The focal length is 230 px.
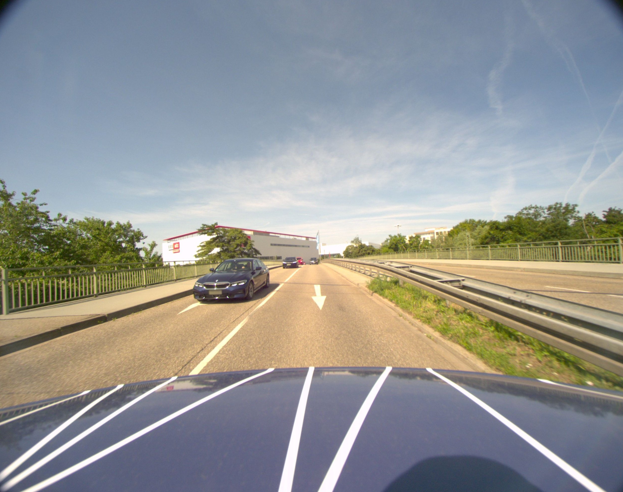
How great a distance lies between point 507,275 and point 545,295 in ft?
19.4

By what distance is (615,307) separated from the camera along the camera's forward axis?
5505mm

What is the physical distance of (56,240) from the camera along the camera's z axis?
14831 millimetres

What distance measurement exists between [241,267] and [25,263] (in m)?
9.06

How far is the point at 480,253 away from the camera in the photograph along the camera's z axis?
2263 centimetres

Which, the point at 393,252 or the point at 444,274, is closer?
the point at 444,274

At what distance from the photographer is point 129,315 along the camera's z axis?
630 cm

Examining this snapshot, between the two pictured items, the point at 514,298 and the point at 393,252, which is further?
the point at 393,252

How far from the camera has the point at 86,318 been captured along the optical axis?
5844 millimetres

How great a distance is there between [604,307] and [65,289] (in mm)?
16790

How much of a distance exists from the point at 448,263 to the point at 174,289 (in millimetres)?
20137

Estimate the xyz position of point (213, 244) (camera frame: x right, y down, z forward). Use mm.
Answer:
(-18731, -232, 43565)

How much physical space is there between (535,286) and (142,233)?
68.3 meters

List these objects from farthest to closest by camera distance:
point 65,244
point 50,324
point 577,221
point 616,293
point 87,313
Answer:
point 577,221, point 65,244, point 616,293, point 87,313, point 50,324

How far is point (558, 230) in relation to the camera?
1682 inches

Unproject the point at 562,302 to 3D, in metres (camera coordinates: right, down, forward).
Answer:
(6.97, 1.58, 6.29)

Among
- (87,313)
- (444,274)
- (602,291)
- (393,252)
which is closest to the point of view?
(87,313)

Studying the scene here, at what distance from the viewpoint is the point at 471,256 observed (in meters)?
19.8

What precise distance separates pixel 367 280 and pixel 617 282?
8803mm

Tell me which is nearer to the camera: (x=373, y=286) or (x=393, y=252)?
(x=373, y=286)

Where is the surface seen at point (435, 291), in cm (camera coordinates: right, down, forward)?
(327, 120, 596)

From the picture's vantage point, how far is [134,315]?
644cm

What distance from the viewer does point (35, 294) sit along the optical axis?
25.1ft
